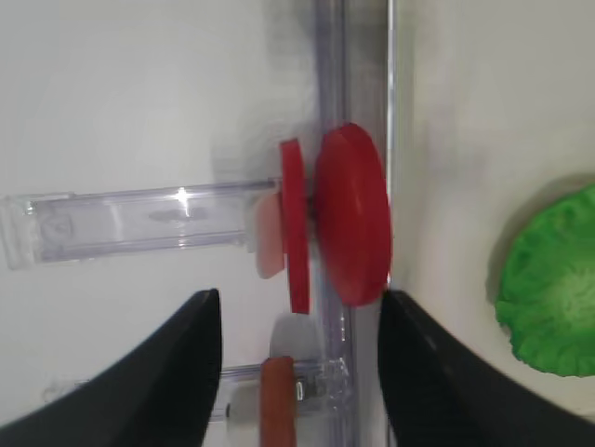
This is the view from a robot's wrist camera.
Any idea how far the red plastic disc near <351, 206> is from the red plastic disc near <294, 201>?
Around 25 mm
